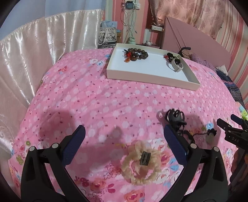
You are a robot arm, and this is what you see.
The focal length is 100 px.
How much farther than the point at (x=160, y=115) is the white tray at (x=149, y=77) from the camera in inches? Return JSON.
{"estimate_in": 2.0}

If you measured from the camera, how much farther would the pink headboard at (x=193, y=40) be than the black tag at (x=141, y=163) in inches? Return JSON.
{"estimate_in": 31.7}

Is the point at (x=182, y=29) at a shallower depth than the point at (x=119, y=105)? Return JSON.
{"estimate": false}

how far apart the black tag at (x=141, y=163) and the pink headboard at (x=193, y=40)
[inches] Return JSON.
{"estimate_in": 64.6}

